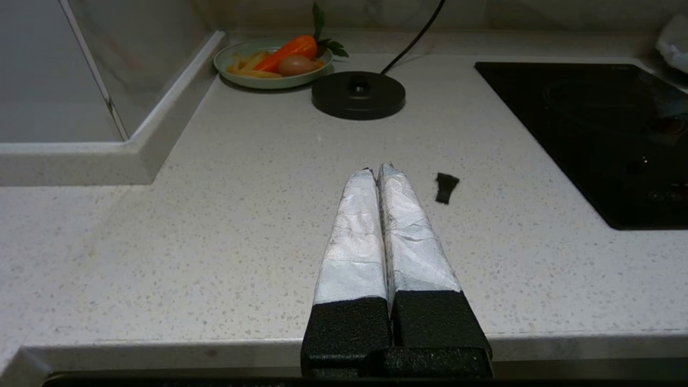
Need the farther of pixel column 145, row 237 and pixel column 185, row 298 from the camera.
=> Between pixel column 145, row 237 and pixel column 185, row 298, the one lying at greater depth is pixel column 145, row 237.
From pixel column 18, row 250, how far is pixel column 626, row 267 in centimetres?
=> A straight line from pixel column 18, row 250 to pixel column 626, row 267 would be 53.1 centimetres long.
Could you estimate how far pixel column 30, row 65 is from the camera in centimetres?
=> Relative to the camera, pixel column 30, row 65 sits at a depth of 30.5 centimetres.
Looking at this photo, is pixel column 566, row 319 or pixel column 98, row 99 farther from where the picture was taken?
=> Comparing pixel column 98, row 99 and pixel column 566, row 319, the more distant object is pixel column 98, row 99.
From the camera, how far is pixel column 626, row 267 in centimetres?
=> Pixel column 626, row 267 is at a depth of 30.4 centimetres.
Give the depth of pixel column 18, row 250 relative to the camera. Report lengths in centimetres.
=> The range from the camera to pixel column 18, row 250 is 30.3 centimetres.
